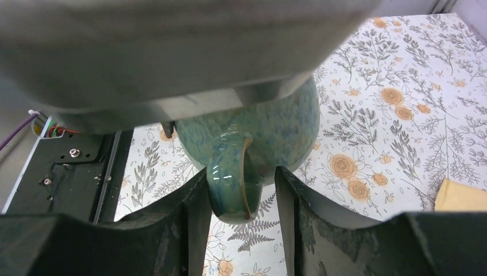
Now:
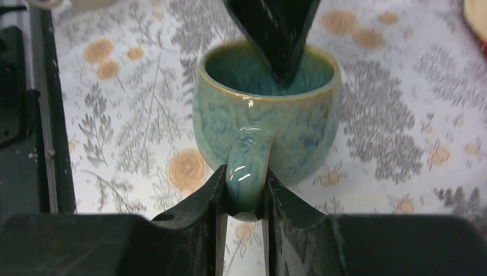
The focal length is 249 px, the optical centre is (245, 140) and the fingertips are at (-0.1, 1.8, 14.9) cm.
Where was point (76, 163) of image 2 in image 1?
[122, 197]
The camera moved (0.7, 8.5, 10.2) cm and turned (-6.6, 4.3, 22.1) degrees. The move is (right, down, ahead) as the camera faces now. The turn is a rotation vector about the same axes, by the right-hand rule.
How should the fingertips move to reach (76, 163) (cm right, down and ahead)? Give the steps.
In image 1: (122, 197)
Lens distortion: small
Without the rotation = (122, 197) rotated by (6.6, -4.3, -22.1) degrees = (128, 215)
Disparity in x = 128 − 76 = 52 px
Pixels from centre = 128 − 245 = -117 px
Depth = (focal length × move right − pixels from centre × move ahead) / disparity = (249 × 0.7 − (-117) × 10.2) / 52 = (174.3 − (-1193.4)) / 52 = 1367.7 / 52 = 26.3 cm
Right of the camera ≈ -18.2 cm
Down from the camera ≈ 2.4 cm
From the fingertips = (right, down, depth) − fingertips = (-18.2, 2.4, 26.3) − (-0.1, 1.8, 14.9) = (-18.1, 0.6, 11.4) cm
Between the fingers? no
